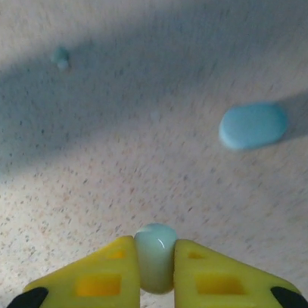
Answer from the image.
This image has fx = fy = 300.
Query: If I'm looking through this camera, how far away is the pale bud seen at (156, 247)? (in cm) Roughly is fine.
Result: 9 centimetres
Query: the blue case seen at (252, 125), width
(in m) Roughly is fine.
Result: 0.04 metres
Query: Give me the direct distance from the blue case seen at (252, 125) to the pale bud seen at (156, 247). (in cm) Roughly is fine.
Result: 21 centimetres
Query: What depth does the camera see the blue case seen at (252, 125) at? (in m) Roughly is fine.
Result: 0.27 metres
